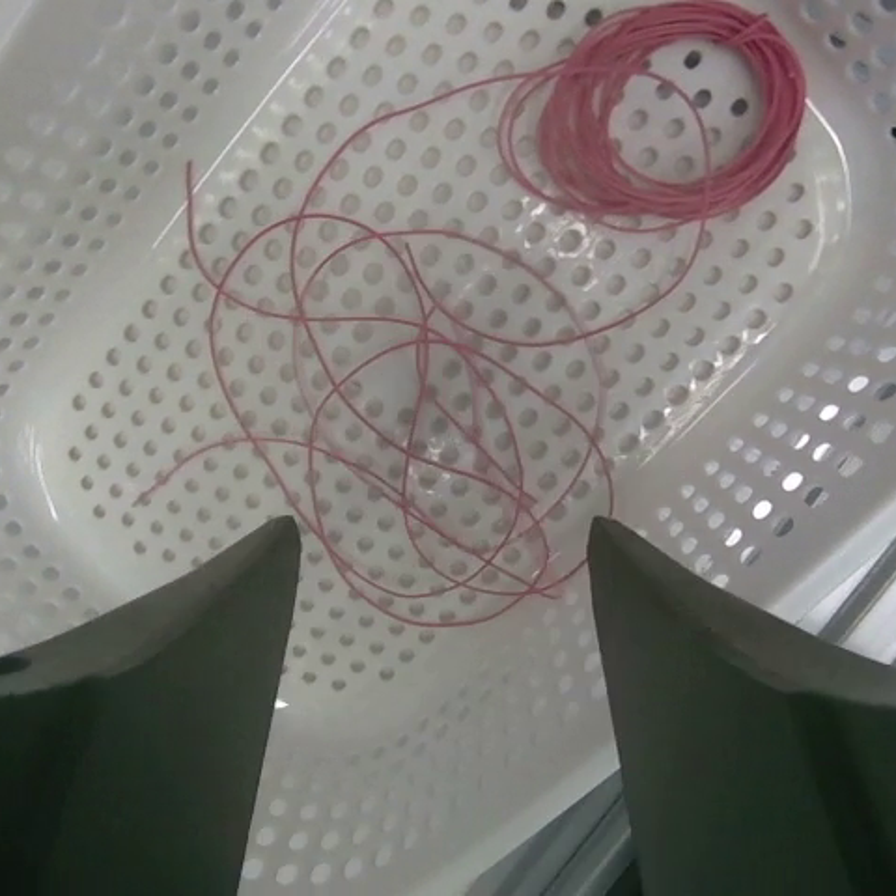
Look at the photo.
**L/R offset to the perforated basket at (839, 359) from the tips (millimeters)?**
right by 123 mm

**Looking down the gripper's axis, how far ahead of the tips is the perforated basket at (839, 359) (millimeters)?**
around 85 mm

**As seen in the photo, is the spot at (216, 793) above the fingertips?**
no

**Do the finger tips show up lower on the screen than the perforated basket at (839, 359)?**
yes

